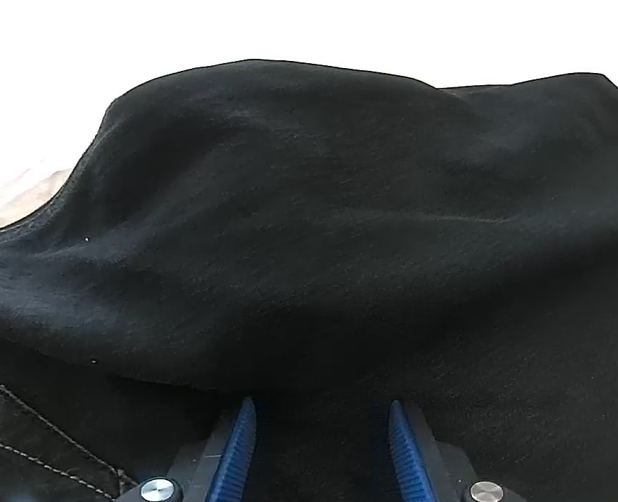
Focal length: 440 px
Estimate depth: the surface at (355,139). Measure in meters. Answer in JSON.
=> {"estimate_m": 0.146}
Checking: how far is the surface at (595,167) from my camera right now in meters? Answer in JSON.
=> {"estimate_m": 0.166}
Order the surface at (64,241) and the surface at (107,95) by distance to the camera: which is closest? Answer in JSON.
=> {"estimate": "surface at (64,241)"}
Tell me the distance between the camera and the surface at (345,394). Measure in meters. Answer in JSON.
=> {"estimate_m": 0.123}
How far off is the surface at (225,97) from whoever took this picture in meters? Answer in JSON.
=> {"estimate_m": 0.141}
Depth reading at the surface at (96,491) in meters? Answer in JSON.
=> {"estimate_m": 0.100}
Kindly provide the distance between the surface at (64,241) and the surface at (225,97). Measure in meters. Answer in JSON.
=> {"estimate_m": 0.071}
